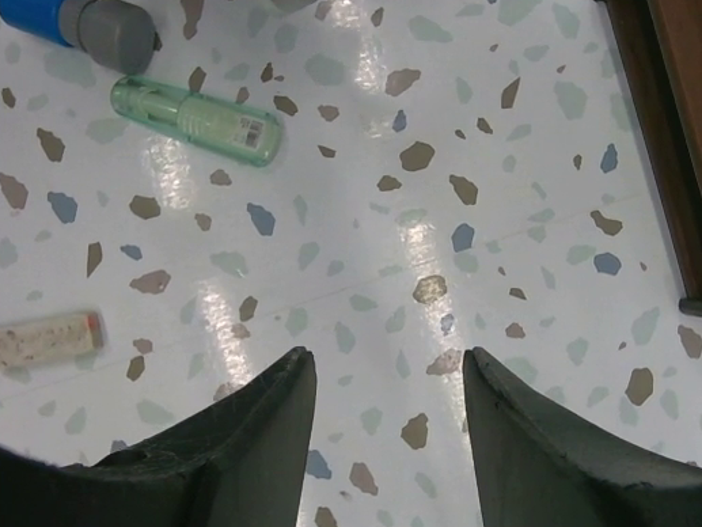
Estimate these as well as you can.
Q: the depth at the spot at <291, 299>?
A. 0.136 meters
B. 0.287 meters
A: B.
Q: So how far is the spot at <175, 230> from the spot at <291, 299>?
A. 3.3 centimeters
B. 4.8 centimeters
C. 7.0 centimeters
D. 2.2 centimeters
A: C.
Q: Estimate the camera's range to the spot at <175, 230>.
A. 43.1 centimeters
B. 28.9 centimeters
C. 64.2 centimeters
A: B.
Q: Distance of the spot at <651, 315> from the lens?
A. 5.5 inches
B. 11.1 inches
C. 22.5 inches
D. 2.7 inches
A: B.
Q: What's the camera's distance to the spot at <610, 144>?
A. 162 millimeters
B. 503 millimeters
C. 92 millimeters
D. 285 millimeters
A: D.
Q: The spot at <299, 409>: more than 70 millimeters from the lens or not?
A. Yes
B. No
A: A.
